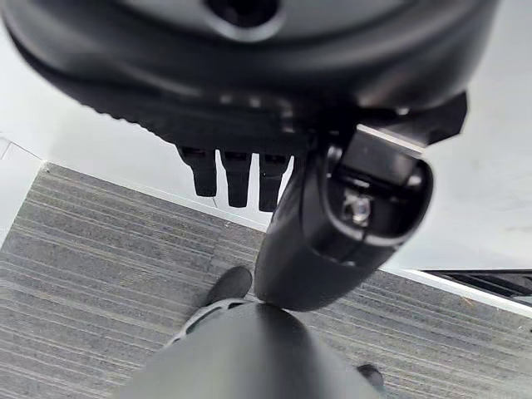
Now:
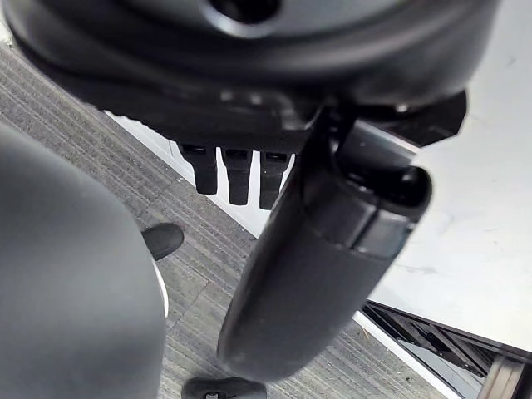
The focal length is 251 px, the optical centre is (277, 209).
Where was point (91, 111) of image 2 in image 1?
[133, 198]
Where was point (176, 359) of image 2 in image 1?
hidden
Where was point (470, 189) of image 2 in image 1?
out of view
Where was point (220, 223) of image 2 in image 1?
hidden
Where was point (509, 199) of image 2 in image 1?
out of view
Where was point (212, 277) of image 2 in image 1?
hidden
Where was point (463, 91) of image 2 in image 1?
on the gripper
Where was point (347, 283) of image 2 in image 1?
on the gripper
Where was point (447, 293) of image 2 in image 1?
out of view
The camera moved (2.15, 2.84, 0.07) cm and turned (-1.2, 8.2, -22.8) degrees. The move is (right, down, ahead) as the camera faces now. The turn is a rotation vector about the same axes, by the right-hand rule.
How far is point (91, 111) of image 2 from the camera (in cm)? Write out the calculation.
In image 1: (133, 198)
Lens distortion: small
Without the rotation = (133, 198) rotated by (1.2, -8.2, 22.8) degrees = (100, 123)
Shift in y = 123 − 111 = 12 px
Pixels from centre = 123 − 209 = -86 px
Depth = (focal length × move down − pixels from centre × move ahead) / shift = (251 × 2.84 − (-86) × 0.07) / 12 = (712.84 − (-6.02)) / 12 = 718.86 / 12 = 59.9 cm
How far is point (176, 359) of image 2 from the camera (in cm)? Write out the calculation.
In image 1: hidden, so can't triangulate
Estimated depth ≈ 61.5 cm
